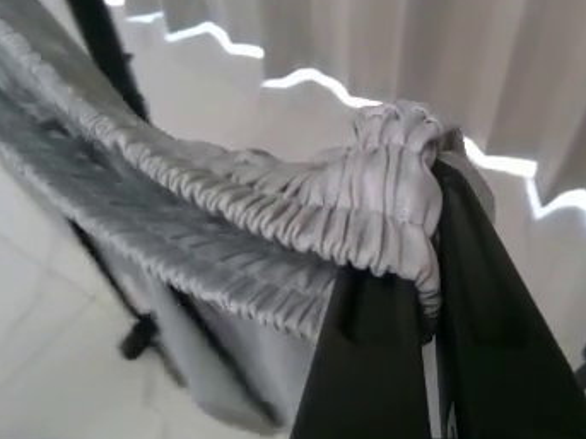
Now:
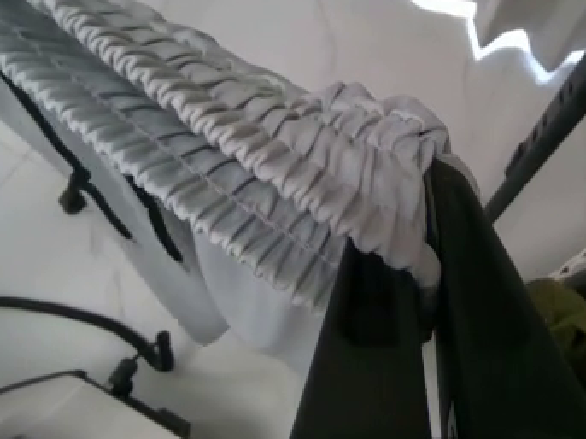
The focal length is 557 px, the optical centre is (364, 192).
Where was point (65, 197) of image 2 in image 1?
[126, 344]
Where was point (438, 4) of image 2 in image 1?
[497, 162]
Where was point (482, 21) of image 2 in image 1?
[543, 181]
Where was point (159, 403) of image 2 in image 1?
out of view
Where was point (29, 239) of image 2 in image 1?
[86, 386]
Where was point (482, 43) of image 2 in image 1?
[543, 202]
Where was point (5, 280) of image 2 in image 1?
[56, 430]
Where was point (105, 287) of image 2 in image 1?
out of view
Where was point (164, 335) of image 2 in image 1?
out of view
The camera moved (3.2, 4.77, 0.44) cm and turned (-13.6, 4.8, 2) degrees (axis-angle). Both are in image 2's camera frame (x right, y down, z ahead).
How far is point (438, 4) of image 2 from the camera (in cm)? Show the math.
Same point in image 1: (497, 162)
Lens distortion: small
With the camera's turn undone = (497, 162) rotated by (13.6, -4.8, -2) degrees = (449, 23)
Shift in y = 23 − 4 = 19 px
Pixels from centre = 23 − 192 = -169 px
Depth = (focal length × move down − pixels from centre × move ahead) ÷ shift = (557 × 4.77 − (-169) × 0.44) ÷ 19 = (2656.89 − (-74.36)) ÷ 19 = 2731.25 ÷ 19 = 143.8 cm
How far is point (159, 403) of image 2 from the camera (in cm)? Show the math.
Same point in image 1: out of view, so can't triangulate
Depth by eye ≈ 97.7 cm
